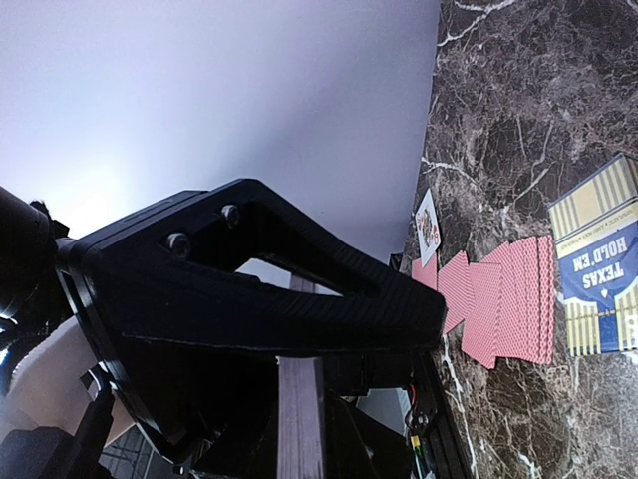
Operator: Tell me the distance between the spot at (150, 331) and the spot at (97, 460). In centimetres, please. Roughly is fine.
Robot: 4 centimetres.
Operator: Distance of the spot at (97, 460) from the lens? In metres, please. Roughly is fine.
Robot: 0.07 metres.
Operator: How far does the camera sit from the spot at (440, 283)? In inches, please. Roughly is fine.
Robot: 15 inches.
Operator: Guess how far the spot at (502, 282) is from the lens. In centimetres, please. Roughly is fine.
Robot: 25 centimetres.
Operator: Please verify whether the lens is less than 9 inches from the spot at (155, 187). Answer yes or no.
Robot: No.
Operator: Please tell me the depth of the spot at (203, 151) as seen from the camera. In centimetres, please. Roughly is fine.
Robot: 51 centimetres.
